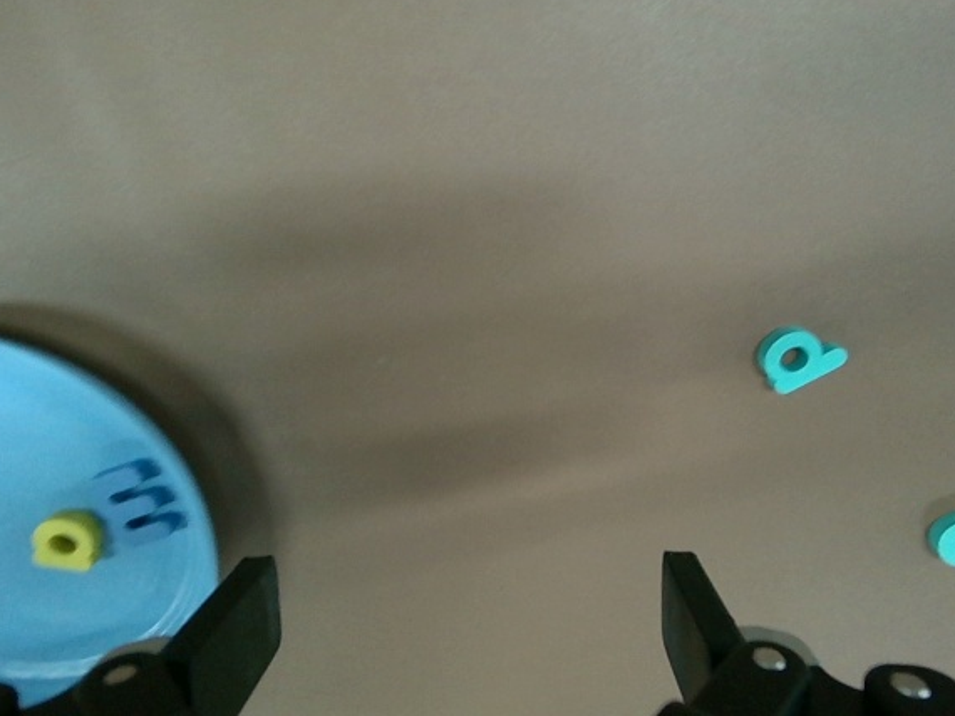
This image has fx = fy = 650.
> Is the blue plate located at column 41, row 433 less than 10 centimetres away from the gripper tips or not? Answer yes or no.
no
